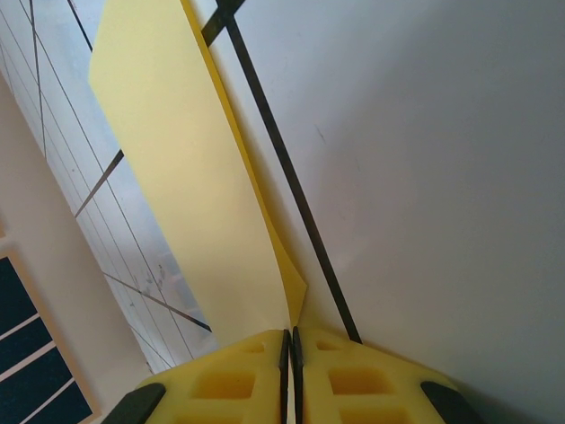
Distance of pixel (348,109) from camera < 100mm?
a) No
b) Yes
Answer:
b
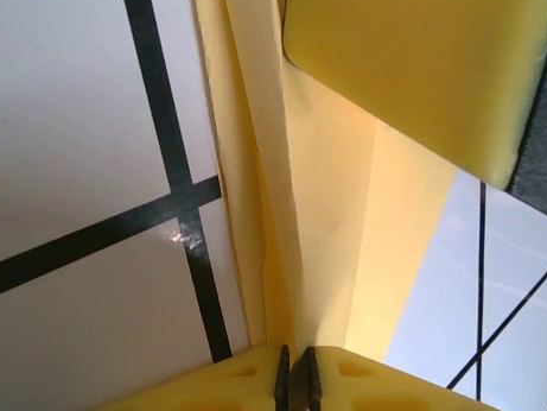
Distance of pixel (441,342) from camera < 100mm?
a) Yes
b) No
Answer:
b
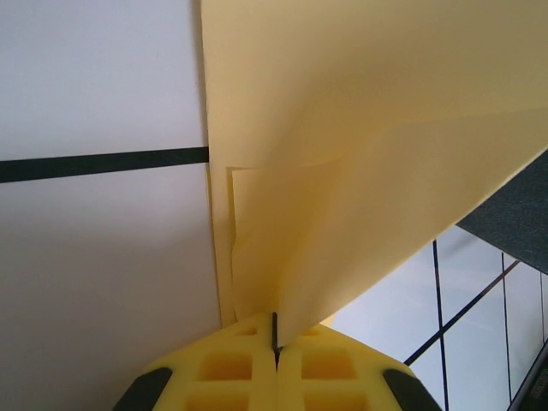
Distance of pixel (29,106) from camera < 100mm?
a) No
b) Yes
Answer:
b
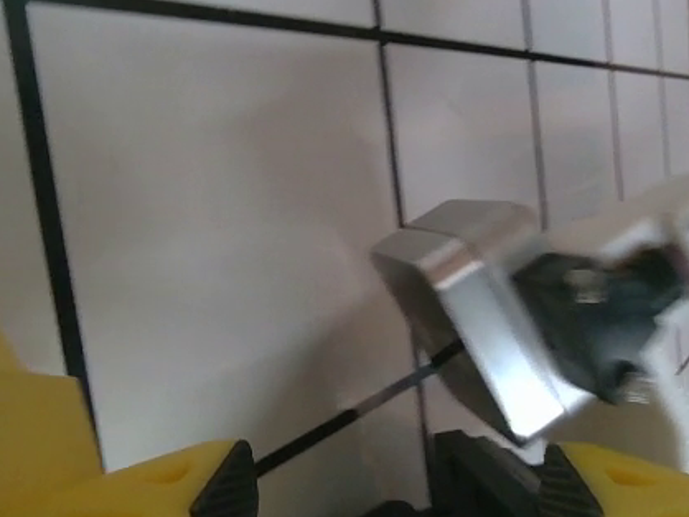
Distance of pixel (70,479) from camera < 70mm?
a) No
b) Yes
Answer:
a
